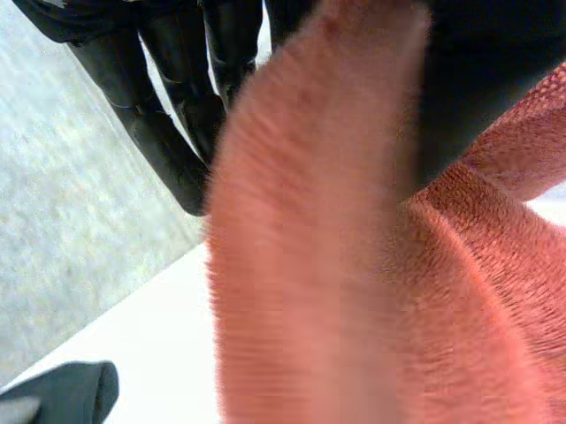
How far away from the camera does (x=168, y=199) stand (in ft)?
2.190

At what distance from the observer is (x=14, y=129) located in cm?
52.5

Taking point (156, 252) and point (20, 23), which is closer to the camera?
point (20, 23)

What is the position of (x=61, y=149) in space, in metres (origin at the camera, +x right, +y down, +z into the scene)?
(-0.363, -0.107, 0.562)

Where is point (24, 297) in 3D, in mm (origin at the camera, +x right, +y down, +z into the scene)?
(-419, 133, 555)

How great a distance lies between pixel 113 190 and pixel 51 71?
206 millimetres

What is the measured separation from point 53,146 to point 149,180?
159mm

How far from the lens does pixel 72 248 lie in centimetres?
58.6

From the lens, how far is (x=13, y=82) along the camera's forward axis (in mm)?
519

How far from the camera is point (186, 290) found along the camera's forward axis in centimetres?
57.4

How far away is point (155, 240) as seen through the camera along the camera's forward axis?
26.08 inches

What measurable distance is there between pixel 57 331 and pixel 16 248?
157mm

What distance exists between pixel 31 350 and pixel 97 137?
37.2 cm

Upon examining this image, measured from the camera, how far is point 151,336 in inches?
19.66

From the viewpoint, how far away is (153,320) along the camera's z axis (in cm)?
53.6

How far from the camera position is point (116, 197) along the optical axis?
616mm

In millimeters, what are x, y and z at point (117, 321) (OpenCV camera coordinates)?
(-281, 181, 581)

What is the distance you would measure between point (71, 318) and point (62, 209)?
190mm

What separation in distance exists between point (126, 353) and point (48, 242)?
0.774 feet
